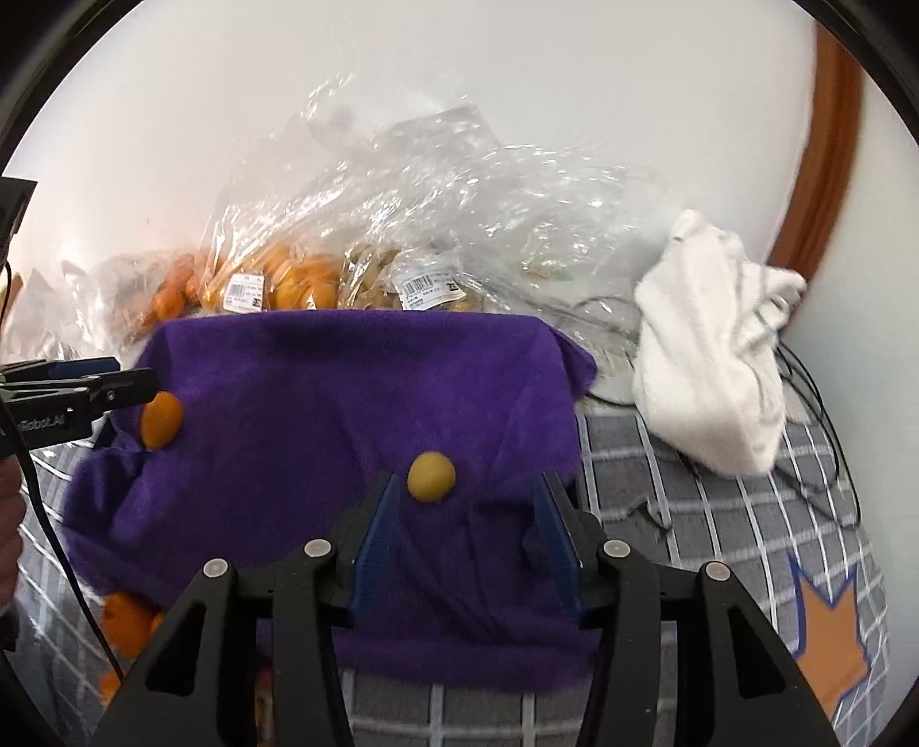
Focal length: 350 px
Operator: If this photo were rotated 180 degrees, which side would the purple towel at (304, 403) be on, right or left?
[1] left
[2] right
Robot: 2
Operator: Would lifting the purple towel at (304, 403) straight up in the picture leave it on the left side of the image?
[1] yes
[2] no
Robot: 1
